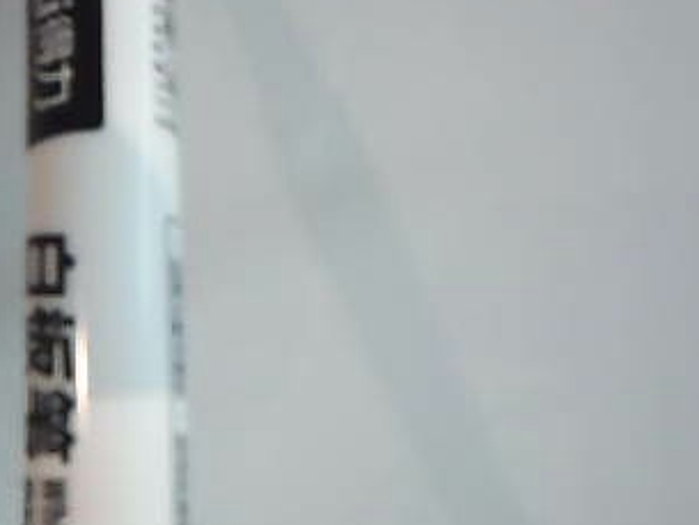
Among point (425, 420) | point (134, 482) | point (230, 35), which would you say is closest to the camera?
point (134, 482)

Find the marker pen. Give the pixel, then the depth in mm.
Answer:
[90,354], 90 mm

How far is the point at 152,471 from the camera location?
90 mm

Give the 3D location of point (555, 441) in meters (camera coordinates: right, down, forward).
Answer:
(0.039, 0.035, 0.204)

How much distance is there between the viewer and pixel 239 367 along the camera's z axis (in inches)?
7.85

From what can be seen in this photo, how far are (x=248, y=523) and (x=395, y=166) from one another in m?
0.110

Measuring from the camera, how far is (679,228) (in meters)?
0.167

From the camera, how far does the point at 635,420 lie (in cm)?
19.8

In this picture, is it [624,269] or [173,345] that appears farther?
[624,269]

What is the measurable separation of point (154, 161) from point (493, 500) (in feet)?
0.476

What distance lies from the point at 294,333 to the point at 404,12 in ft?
0.219

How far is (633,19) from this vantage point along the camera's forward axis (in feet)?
0.473

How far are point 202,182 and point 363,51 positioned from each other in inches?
1.39

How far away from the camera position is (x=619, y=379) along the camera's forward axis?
191 millimetres

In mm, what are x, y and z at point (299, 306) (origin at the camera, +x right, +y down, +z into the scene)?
(-9, 8, 186)

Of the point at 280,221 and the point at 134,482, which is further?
the point at 280,221

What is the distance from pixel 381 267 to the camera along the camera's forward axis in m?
0.178

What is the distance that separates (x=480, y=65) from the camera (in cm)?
15.0
